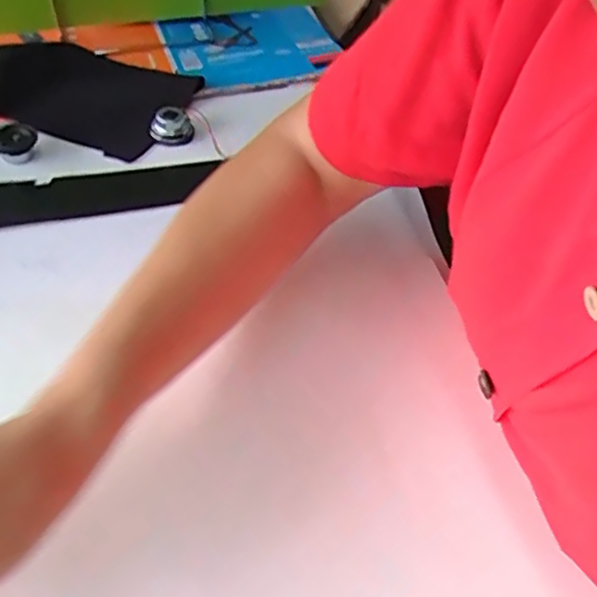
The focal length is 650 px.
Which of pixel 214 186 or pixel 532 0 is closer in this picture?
pixel 532 0

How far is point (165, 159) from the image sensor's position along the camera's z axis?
1.690 feet

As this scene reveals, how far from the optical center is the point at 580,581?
302 millimetres

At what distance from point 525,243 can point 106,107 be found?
45.7 centimetres

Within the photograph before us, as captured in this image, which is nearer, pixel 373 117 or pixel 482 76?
pixel 482 76

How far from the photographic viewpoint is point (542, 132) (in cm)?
26.0

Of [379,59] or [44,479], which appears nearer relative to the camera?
[44,479]

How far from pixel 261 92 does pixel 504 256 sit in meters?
0.358

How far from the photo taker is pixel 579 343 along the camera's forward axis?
0.246 metres

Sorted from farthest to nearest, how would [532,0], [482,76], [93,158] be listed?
[93,158] → [482,76] → [532,0]

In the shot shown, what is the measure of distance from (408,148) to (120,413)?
191 millimetres

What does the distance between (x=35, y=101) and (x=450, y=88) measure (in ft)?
1.403

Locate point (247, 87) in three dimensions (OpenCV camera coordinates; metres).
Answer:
(-0.046, -0.192, 0.592)

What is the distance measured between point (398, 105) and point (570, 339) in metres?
0.141

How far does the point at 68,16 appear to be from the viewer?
66.1 cm

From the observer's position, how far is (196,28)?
68.5 cm

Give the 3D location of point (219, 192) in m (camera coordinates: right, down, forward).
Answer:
(-0.043, -0.058, 0.356)

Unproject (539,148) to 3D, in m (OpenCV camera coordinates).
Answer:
(0.097, -0.060, 0.262)

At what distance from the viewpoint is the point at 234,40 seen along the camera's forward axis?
0.663 meters

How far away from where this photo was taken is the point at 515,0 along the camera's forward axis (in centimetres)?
26.9

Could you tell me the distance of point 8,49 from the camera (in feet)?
1.977

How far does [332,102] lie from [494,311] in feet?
0.477

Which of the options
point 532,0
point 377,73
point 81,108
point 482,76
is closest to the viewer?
point 532,0
